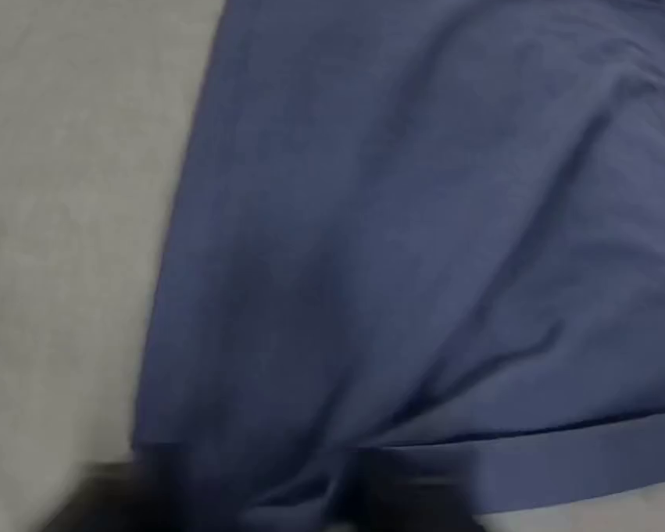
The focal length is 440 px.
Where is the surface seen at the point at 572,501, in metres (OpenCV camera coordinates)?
(0.100, 0.095, 0.150)

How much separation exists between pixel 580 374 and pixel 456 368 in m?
0.060

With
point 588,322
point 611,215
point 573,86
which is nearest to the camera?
point 588,322

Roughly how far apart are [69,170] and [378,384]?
0.152 m

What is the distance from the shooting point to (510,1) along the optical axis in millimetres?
300

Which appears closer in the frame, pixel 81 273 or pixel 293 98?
pixel 81 273

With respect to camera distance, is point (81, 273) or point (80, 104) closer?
point (81, 273)

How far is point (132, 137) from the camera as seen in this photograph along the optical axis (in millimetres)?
177

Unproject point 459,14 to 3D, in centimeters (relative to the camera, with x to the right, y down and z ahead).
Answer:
(9.1, -16.9, 26.7)

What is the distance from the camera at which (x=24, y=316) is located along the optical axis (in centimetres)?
13.0

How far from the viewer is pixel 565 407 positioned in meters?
0.163

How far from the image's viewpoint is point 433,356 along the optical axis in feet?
0.532

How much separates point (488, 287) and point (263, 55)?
0.159 meters

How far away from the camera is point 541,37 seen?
27.4 centimetres

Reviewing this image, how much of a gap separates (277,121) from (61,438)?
0.164m

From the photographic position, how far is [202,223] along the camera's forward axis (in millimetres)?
160

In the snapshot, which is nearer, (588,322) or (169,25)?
(588,322)

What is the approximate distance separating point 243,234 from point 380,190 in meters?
0.066

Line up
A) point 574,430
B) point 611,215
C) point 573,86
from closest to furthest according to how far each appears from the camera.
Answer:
point 574,430 < point 611,215 < point 573,86

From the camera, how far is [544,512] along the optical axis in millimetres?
148

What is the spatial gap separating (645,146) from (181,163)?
0.915 feet

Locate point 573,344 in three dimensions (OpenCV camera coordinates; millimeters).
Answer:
(105, 34, 175)

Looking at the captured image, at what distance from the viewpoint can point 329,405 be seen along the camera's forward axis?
0.460ft
